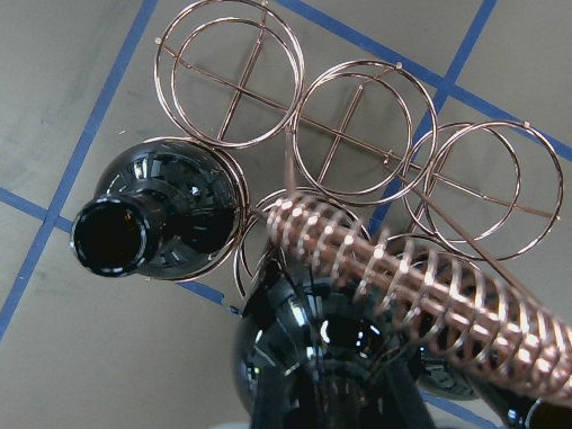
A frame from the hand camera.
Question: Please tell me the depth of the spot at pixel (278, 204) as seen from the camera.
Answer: 0.123m.

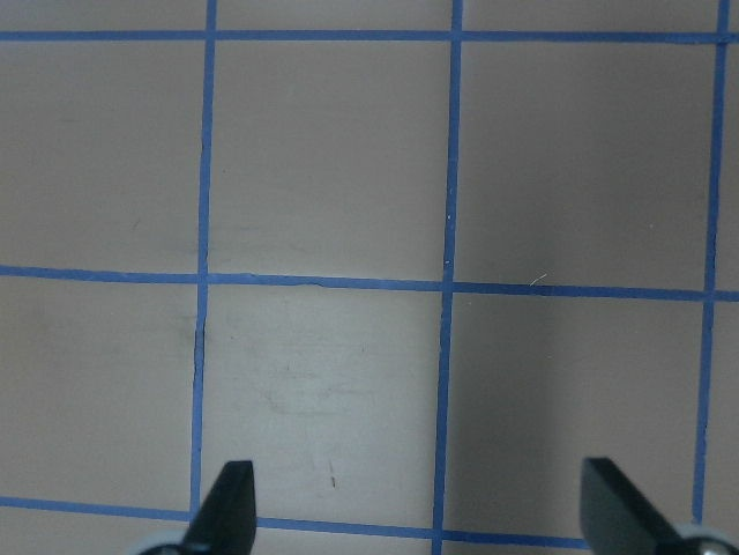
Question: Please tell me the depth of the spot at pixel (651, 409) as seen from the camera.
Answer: 0.500m.

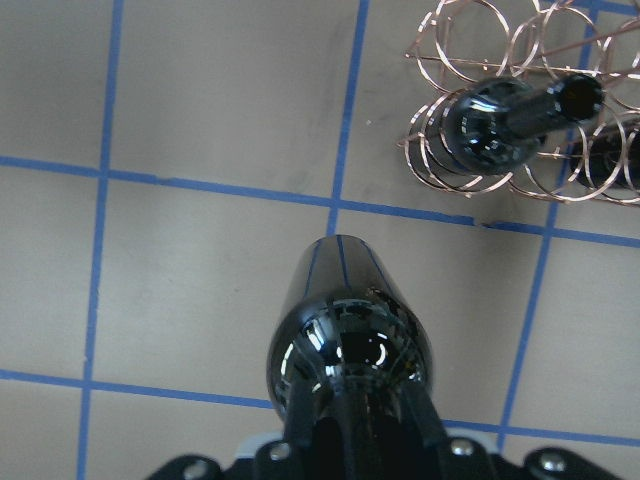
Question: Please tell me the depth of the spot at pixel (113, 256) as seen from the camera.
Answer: 0.498m.

